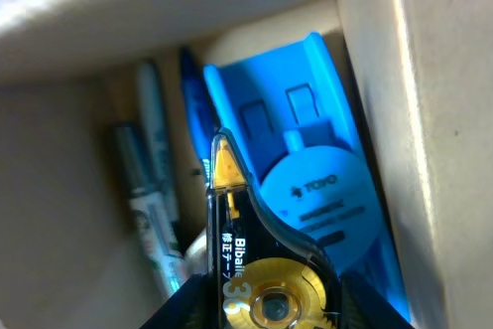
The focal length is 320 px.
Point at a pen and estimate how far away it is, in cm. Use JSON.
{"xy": [151, 95], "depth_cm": 16.7}
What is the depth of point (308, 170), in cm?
13.1
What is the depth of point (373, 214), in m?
0.138
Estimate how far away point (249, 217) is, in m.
0.083
